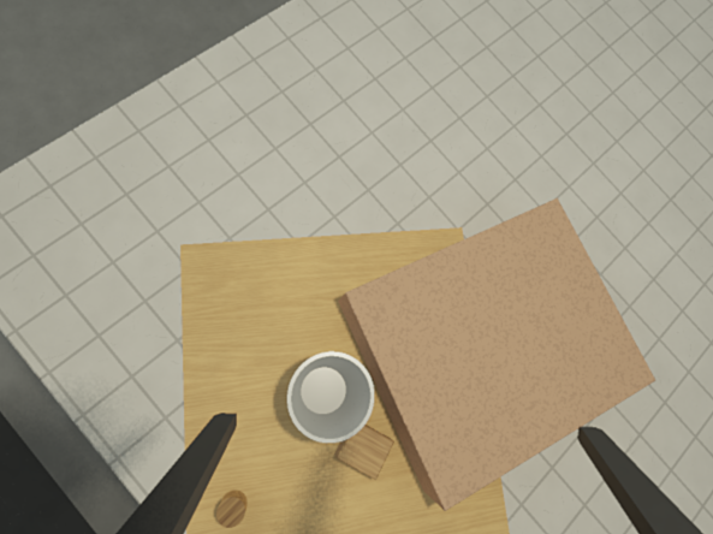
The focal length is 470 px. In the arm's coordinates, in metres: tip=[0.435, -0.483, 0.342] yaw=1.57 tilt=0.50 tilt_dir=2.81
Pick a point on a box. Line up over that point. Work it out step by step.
Box: at (494, 350)
Going straight down, the gripper lands at: (317, 377)
Gap right in the picture ≈ 0.163 m
Gap up in the picture ≈ 0.033 m
Picture right, in the arm's axes = (cos(yaw), sin(yaw)) = (cos(1.57), sin(1.57)) = (0.001, 1.000)
Picture up, in the arm's axes = (-sin(yaw), cos(yaw)) = (-1.000, 0.001)
Move = gap right × picture right + gap up × picture up = 0.163 × (0.001, 1.000) + 0.033 × (-1.000, 0.001) = (-0.033, 0.163) m
New position = tip + move = (0.435, -0.483) + (-0.033, 0.163) = (0.402, -0.320) m
Length of the move = √((-0.033)² + 0.163²) = 0.166 m
Lined up before moving (within 0.02 m)? 0.166 ≥ 0.02, so no
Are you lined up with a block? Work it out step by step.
Block: at (366, 451)
Going straight down, the gripper lands at: (317, 377)
Gap right in the picture ≈ 0.049 m
Gap up in the picture ≈ -0.064 m
Picture right, in the arm's axes = (cos(yaw), sin(yaw)) = (cos(1.57), sin(1.57)) = (0.001, 1.000)
Picture up, in the arm's axes = (-sin(yaw), cos(yaw)) = (-1.000, 0.001)
Move = gap right × picture right + gap up × picture up = 0.049 × (0.001, 1.000) + (-0.064) × (-1.000, 0.001) = (0.064, 0.049) m
New position = tip + move = (0.435, -0.483) + (0.064, 0.049) = (0.499, -0.434) m
Length of the move = √(0.064² + 0.049²) = 0.081 m
Lined up (within 0.02 m)? 0.081 ≥ 0.02, so no
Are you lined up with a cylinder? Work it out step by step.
Cylinder: at (232, 509)
Going straight down, the gripper lands at: (317, 377)
Gap right in the picture ≈ -0.068 m
Gap up in the picture ≈ -0.113 m
Picture right, in the arm's axes = (cos(yaw), sin(yaw)) = (cos(1.57), sin(1.57)) = (0.001, 1.000)
Picture up, in the arm's axes = (-sin(yaw), cos(yaw)) = (-1.000, 0.001)
Move = gap right × picture right + gap up × picture up = -0.068 × (0.001, 1.000) + (-0.113) × (-1.000, 0.001) = (0.113, -0.068) m
New position = tip + move = (0.435, -0.483) + (0.113, -0.068) = (0.548, -0.551) m
Length of the move = √(0.113² + (-0.068)²) = 0.132 m
Lined up (within 0.02 m)? 0.132 ≥ 0.02, so no
